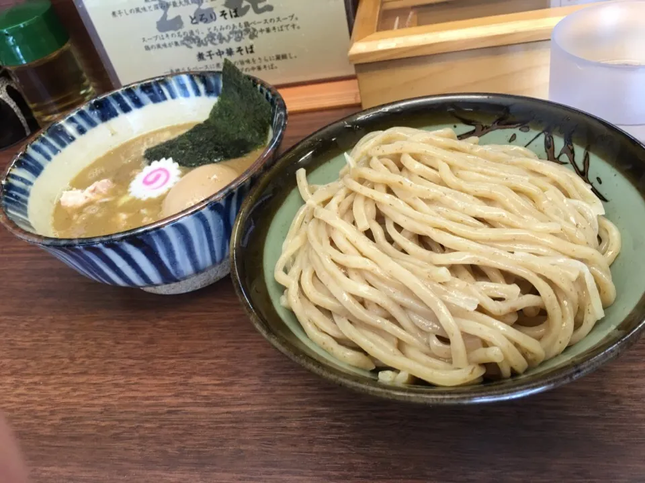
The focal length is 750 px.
Between the dipping broth at (116, 201) and the thick wheat noodle at (447, 259), the greater distance from the camera belongs to the dipping broth.
Of the nori seaweed sheet at (222, 126) and the spot at pixel (316, 50), nearest the camera position is the nori seaweed sheet at (222, 126).
From the viewpoint of this photo, the spot at pixel (228, 414) is 37.4 centimetres away.
Between the spot at pixel (275, 168) and the spot at pixel (471, 344), the one closer to the camera is the spot at pixel (471, 344).
